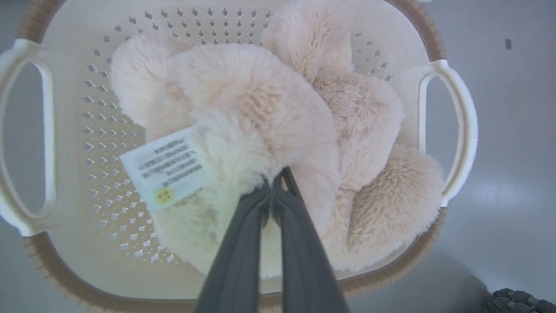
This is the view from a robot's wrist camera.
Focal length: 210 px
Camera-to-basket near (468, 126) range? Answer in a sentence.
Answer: In camera coordinates, the basket near (468, 126) has a depth of 6.1 inches.
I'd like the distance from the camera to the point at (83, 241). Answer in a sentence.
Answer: From the lens, the point at (83, 241) is about 5.8 inches away.
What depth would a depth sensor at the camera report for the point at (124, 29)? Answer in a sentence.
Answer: The camera sees the point at (124, 29) at a depth of 6.7 inches.
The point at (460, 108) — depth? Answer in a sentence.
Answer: The distance between the camera and the point at (460, 108) comes out to 6.3 inches.
